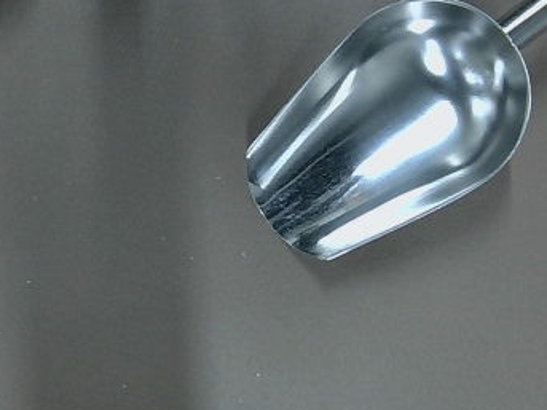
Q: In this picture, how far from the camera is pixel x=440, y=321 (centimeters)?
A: 38.5cm.
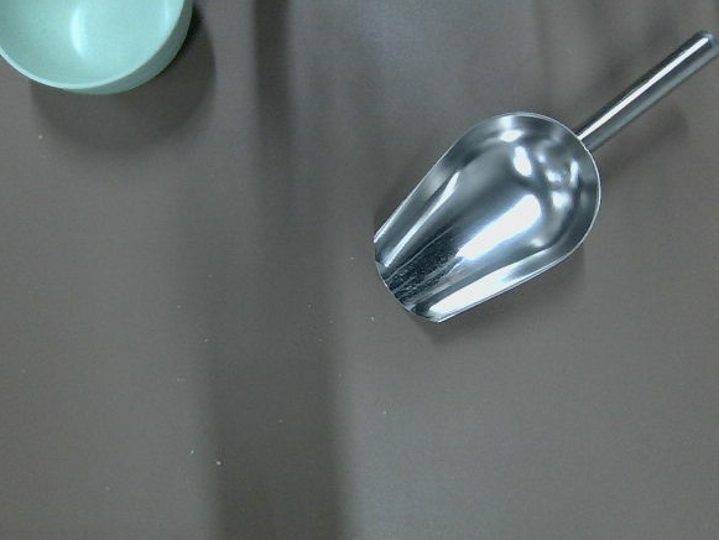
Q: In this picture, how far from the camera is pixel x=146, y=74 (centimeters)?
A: 38.0cm.
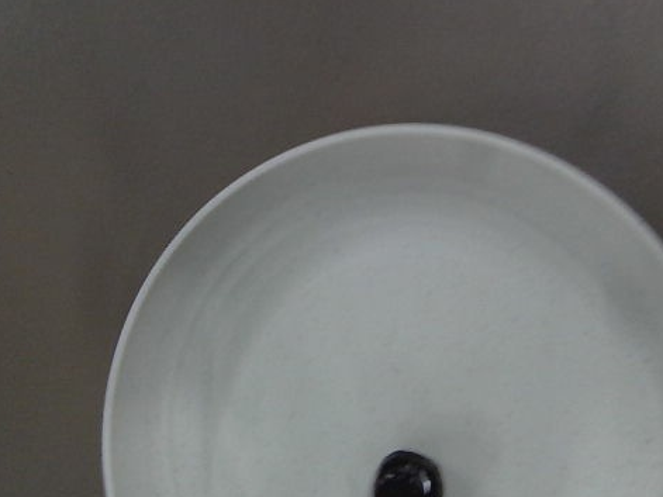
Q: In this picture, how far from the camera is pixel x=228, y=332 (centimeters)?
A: 24.0cm.
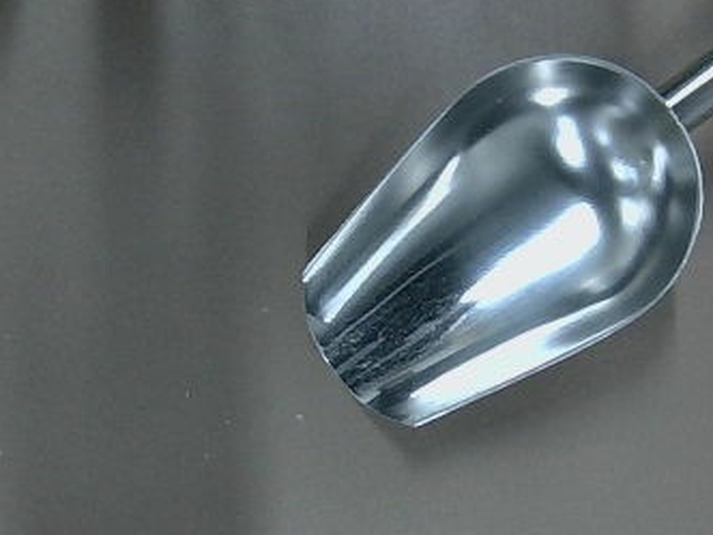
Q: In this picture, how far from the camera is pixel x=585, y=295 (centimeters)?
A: 35.0cm.
